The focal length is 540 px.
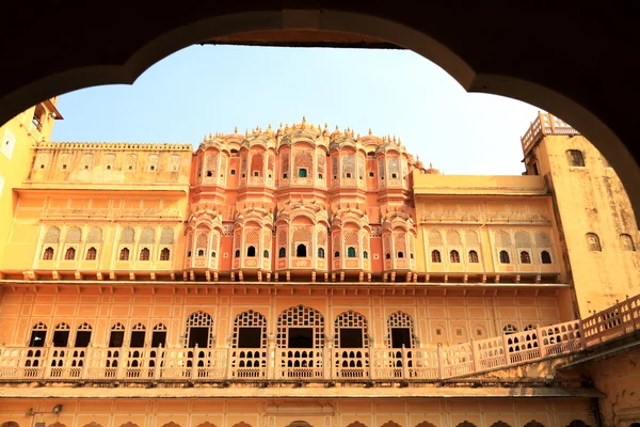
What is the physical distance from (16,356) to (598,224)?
69.9ft

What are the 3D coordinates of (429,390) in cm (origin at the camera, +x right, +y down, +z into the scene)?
(329, 531, 1628)

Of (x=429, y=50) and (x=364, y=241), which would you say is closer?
(x=429, y=50)

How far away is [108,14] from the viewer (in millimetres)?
2467

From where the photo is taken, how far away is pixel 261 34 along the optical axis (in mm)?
3266

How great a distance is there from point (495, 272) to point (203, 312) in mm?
11093

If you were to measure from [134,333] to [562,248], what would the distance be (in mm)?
16448

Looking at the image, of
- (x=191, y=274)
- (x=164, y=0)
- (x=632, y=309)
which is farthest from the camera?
(x=191, y=274)

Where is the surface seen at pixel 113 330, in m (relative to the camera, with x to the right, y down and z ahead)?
(-7.55, 4.27, 19.80)

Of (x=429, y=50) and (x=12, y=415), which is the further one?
(x=12, y=415)

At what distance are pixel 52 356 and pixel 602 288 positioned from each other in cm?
1913

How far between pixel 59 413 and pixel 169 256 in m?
6.40

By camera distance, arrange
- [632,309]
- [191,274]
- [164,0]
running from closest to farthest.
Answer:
[164,0] < [632,309] < [191,274]

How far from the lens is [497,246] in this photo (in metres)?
21.3

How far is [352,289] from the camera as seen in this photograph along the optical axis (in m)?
20.3

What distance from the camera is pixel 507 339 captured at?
17.0 meters

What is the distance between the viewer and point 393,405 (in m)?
16.5

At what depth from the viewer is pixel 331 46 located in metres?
3.27

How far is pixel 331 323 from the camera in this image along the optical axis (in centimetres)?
1998

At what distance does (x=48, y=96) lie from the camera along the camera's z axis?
2.53 meters

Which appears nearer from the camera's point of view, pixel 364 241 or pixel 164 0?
pixel 164 0

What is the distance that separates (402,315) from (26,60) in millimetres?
19056

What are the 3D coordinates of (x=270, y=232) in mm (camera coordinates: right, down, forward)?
(-1906, 717, 20797)
